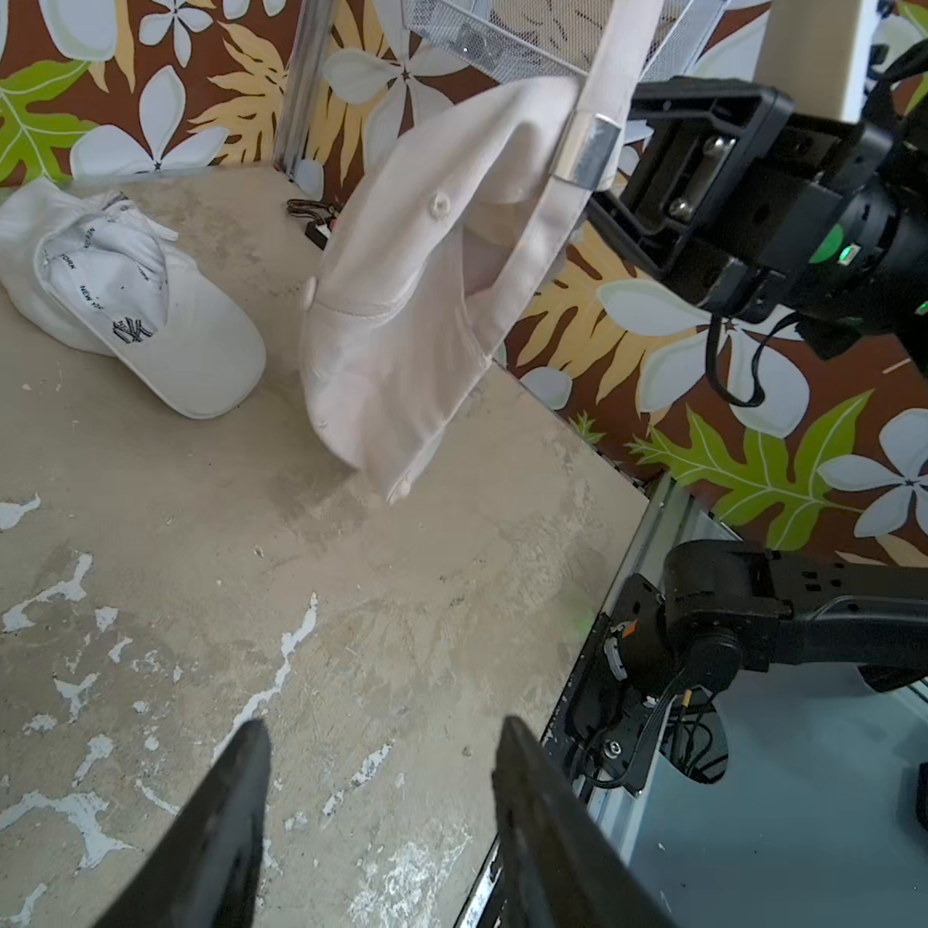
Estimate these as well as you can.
Along the gripper's pointing direction, would the stiff metal buckle lie beyond a 280 millimeters advance? Return a boolean. Answer: false
You're looking through the wrist camera. How would you move to aim straight at the stiff metal buckle? (in millimeters) Count left and up as positive. Answer: -70, 95
